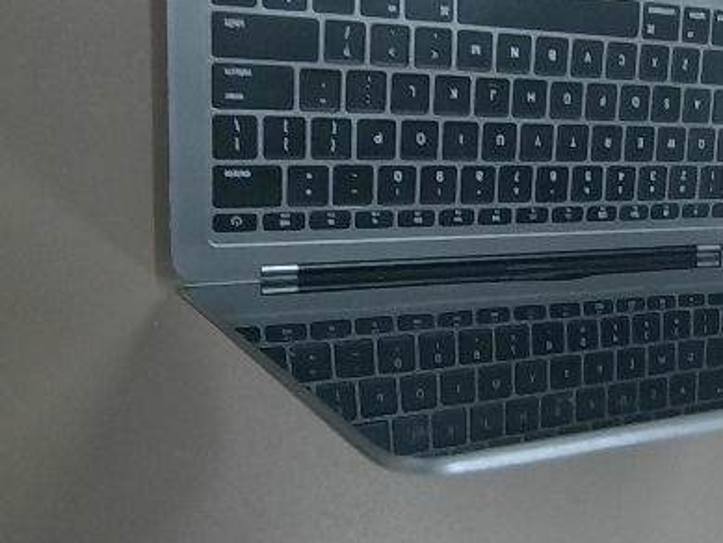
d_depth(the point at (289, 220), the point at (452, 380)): 14.7 cm
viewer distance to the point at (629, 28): 38.4 cm
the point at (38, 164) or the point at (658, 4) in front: the point at (38, 164)
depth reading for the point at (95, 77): 31.4 cm
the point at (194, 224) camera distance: 32.8 cm
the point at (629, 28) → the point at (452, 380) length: 25.5 cm
